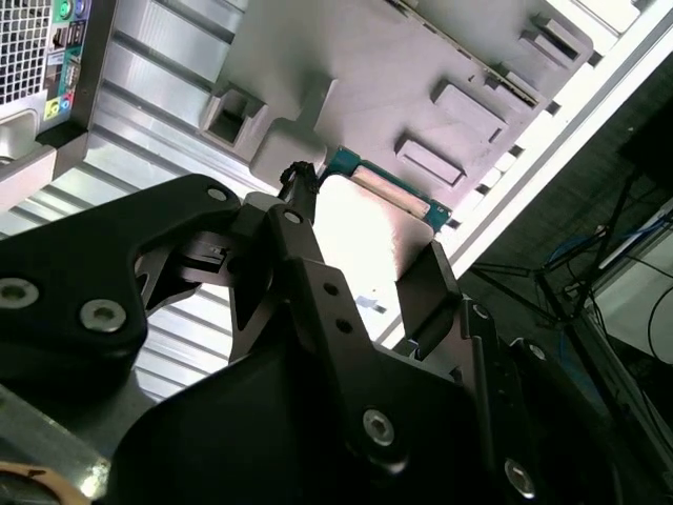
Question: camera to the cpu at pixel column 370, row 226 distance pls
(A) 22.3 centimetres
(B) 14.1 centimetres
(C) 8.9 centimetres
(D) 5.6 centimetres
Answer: B

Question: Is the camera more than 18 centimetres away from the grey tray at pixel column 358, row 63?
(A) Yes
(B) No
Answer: A

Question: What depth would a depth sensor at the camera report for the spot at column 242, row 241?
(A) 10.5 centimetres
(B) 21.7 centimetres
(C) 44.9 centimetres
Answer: A

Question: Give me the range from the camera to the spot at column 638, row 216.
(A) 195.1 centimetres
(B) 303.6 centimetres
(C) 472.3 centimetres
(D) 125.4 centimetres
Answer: D

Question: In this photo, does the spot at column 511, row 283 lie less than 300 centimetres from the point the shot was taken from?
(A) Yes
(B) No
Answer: A

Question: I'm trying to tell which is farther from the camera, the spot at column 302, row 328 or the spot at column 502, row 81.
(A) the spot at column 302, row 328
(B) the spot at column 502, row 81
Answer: B

